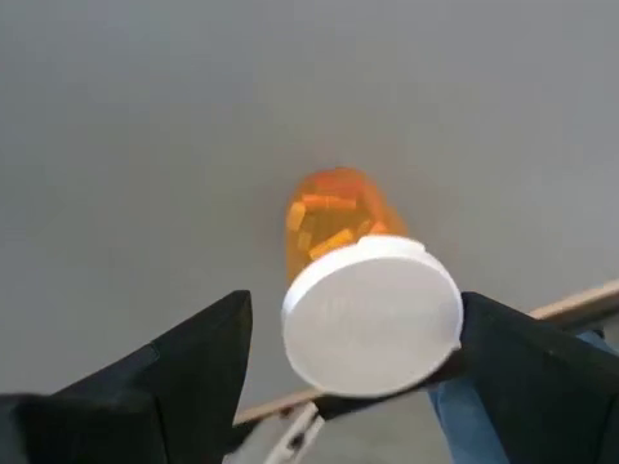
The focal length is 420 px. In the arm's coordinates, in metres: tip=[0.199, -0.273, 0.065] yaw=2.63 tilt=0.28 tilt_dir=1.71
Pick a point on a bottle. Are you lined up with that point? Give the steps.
Bottle: pixel (373, 307)
Spot straight below the gripper: (356, 308)
Error right in the picture ≈ 0.002 m
Error up in the picture ≈ 0.006 m
Picture right, in the arm's axes = (cos(yaw), sin(yaw)) = (cos(2.63), sin(2.63)) = (-0.872, 0.490)
Picture up, in the arm's axes = (-sin(yaw), cos(yaw)) = (-0.490, -0.872)
Move = error right · picture right + error up · picture up = 0.002 · (-0.872, 0.490) + 0.006 · (-0.490, -0.872) = (-0.005, -0.004) m
New position = tip + move = (0.199, -0.273) + (-0.005, -0.004) = (0.194, -0.277) m
Length of the move = √((-0.005)² + (-0.004)²) = 0.006 m
Lined up (within 0.02 m)? 0.006 < 0.02, so yes
